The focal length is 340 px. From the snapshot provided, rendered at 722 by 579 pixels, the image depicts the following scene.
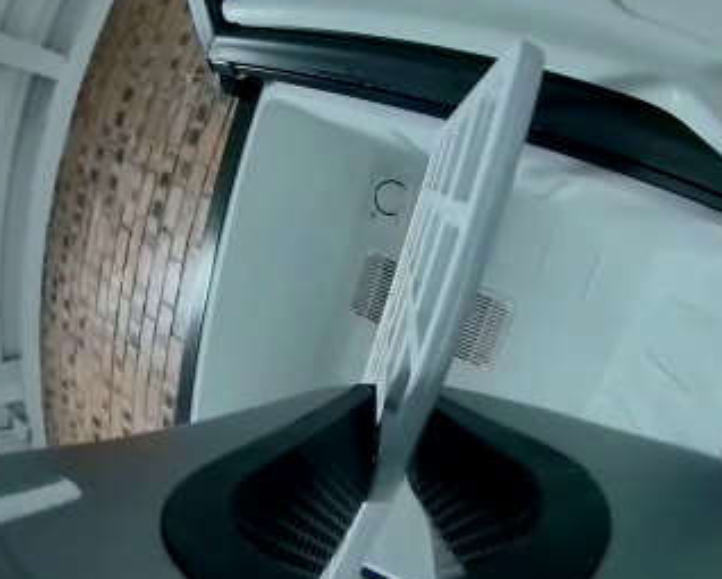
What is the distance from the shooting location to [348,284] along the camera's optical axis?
463 mm

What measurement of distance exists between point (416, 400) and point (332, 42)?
0.163m

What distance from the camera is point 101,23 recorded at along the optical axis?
0.846m

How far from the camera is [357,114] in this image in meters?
0.213

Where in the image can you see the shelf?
(455, 239)

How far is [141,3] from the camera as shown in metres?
0.755

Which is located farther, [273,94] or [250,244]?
[250,244]

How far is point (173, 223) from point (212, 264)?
607 mm

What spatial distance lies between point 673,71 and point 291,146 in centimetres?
26.6

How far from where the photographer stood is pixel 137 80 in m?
0.781

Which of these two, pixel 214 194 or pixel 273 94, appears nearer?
pixel 273 94

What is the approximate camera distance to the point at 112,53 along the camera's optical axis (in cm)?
82.2

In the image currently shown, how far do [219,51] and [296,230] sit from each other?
7.25 inches

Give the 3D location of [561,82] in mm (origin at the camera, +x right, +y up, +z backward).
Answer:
(82, 81, -107)

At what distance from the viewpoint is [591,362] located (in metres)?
0.363

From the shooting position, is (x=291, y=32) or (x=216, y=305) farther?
(x=216, y=305)

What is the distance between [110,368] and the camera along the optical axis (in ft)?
3.193

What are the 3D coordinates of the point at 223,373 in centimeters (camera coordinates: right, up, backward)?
(-13.6, -8.6, -33.5)
